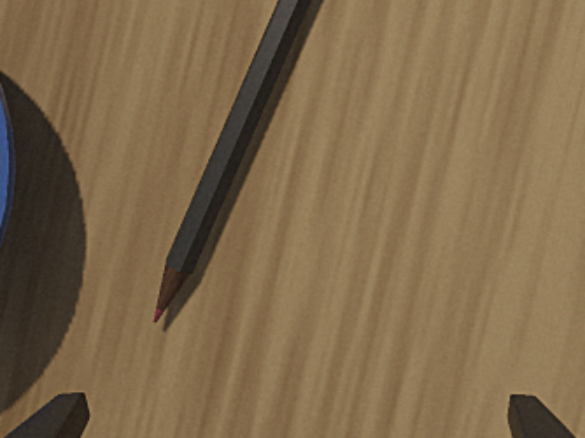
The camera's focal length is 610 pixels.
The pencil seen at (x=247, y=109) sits 7.2 inches from the camera.
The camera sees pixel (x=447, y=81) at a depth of 7.0 inches.
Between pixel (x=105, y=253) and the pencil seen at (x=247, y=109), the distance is 2.6 inches.
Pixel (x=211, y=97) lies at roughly 7.7 inches from the camera.
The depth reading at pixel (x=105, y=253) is 8.0 inches.
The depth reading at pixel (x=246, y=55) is 7.6 inches.
